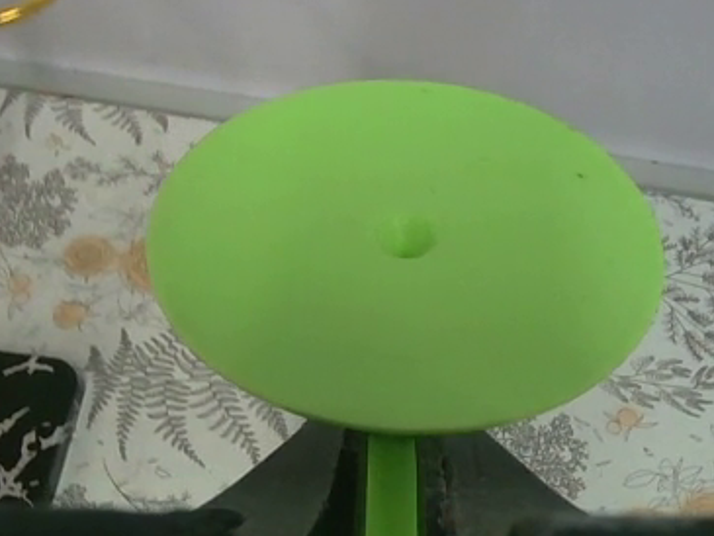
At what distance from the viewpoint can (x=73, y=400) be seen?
424 mm

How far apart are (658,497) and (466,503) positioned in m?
0.398

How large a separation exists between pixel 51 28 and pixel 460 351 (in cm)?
50.7

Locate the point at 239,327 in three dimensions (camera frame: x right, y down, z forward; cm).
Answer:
(-1.5, 0.8, 9.9)

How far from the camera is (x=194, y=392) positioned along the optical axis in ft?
1.456

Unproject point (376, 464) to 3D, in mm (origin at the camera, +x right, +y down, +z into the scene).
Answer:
(3, 29, 111)

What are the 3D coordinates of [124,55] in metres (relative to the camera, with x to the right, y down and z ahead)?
(-0.160, -0.146, 0.539)

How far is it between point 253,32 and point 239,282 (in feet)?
1.398

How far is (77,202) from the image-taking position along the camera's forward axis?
0.497 metres

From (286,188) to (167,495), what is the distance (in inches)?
13.37

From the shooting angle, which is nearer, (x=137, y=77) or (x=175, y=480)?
(x=175, y=480)

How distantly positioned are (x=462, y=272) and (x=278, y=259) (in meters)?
0.026

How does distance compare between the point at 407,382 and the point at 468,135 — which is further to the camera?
the point at 468,135

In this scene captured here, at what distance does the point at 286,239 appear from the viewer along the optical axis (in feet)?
0.363

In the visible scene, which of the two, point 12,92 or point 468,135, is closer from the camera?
point 468,135

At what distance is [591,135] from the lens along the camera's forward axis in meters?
0.538

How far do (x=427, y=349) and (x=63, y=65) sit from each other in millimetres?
524

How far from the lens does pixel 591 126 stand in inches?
20.83

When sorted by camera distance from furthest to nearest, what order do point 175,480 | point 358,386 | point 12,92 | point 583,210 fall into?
point 12,92
point 175,480
point 583,210
point 358,386

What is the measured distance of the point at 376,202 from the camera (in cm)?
11.8

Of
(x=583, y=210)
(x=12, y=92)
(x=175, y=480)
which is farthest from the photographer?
(x=12, y=92)

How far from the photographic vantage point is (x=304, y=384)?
0.304 ft

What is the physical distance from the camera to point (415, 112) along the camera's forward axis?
0.435 feet
